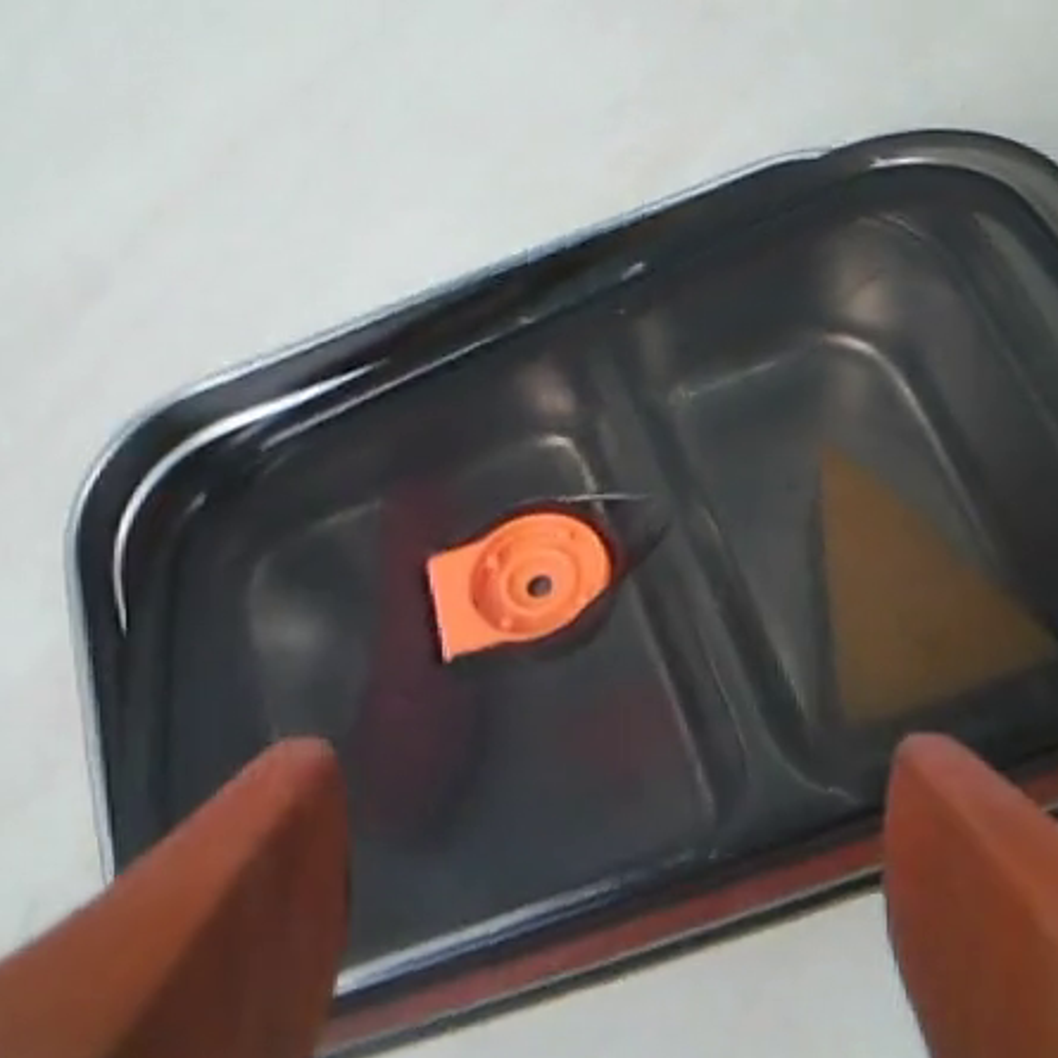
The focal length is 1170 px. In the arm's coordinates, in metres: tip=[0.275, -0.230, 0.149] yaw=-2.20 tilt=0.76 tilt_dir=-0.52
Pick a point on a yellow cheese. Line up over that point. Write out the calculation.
Yellow cheese: at (914, 597)
Going straight down, the gripper lands at: (683, 930)
Offset right in the picture: about 0.058 m
Offset up in the picture: about 0.076 m
Picture right, in the arm's axes = (cos(yaw), sin(yaw)) = (cos(-2.20), sin(-2.20)) = (-0.589, -0.808)
Picture up, in the arm's axes = (-sin(yaw), cos(yaw)) = (0.808, -0.589)
Move = offset right * picture right + offset up * picture up = 0.058 * (-0.589, -0.808) + 0.076 * (0.808, -0.589) = (0.027, -0.092) m
New position = tip + move = (0.275, -0.230) + (0.027, -0.092) = (0.302, -0.322) m
Distance to move = sqrt(0.027^2 + (-0.092)^2) = 0.096 m
Already lined up (within 0.02 m)? 0.096 >= 0.02, so no
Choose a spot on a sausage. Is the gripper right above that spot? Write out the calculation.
Sausage: at (419, 716)
Going straight down, the gripper lands at: (683, 930)
Offset right in the picture: about -0.066 m
Offset up in the picture: about 0.051 m
Picture right, in the arm's axes = (cos(yaw), sin(yaw)) = (cos(-2.20), sin(-2.20)) = (-0.589, -0.808)
Picture up, in the arm's axes = (-sin(yaw), cos(yaw)) = (0.808, -0.589)
Move = offset right * picture right + offset up * picture up = -0.066 * (-0.589, -0.808) + 0.051 * (0.808, -0.589) = (0.080, 0.023) m
New position = tip + move = (0.275, -0.230) + (0.080, 0.023) = (0.355, -0.207) m
Distance to move = sqrt(0.080^2 + 0.023^2) = 0.083 m
Lined up (within 0.02 m)? 0.083 >= 0.02, so no
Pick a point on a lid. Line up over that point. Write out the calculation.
Lid: at (700, 405)
Going straight down, the gripper lands at: (683, 930)
Offset right in the picture: about 0.008 m
Offset up in the picture: about 0.135 m
Picture right, in the arm's axes = (cos(yaw), sin(yaw)) = (cos(-2.20), sin(-2.20)) = (-0.589, -0.808)
Picture up, in the arm's axes = (-sin(yaw), cos(yaw)) = (0.808, -0.589)
Move = offset right * picture right + offset up * picture up = 0.008 * (-0.589, -0.808) + 0.135 * (0.808, -0.589) = (0.104, -0.086) m
New position = tip + move = (0.275, -0.230) + (0.104, -0.086) = (0.379, -0.316) m
Distance to move = sqrt(0.104^2 + (-0.086)^2) = 0.135 m
Already lined up (within 0.02 m)? 0.135 >= 0.02, so no
